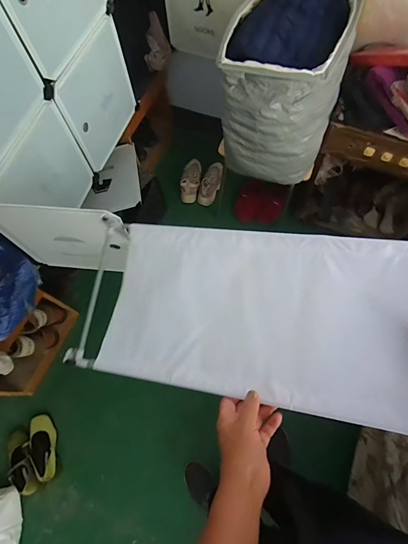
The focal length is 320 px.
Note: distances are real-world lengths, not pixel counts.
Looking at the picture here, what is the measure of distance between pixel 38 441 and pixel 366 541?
1.33m

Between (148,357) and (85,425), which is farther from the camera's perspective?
(85,425)

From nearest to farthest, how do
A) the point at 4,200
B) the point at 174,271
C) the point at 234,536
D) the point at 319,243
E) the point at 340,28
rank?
the point at 234,536, the point at 319,243, the point at 174,271, the point at 4,200, the point at 340,28

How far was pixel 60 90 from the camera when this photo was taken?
90.3 cm

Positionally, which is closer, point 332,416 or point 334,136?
point 332,416

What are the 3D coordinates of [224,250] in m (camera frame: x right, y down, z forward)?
(0.037, -0.039, 0.579)

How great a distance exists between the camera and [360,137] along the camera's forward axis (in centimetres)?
108.5

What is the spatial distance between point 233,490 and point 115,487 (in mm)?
1127

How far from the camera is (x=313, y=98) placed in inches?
38.06

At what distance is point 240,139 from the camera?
111.4 cm

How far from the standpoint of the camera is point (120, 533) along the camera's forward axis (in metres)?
1.22

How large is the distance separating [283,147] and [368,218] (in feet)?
2.44

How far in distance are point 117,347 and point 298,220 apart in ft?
4.37

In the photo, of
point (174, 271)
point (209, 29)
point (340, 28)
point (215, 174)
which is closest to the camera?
point (174, 271)

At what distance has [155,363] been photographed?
1.817 feet

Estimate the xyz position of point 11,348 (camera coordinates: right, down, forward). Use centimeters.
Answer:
(-73.0, 29.2, 122.9)

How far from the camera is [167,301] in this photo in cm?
59.0

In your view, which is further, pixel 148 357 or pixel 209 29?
pixel 209 29

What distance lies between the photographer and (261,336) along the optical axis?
53.8 cm

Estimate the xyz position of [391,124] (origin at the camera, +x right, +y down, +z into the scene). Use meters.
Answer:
(0.618, -0.485, 1.040)

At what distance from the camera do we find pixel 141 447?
1.31 metres

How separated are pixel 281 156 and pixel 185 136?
939 millimetres

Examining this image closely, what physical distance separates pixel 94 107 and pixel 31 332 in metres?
0.90
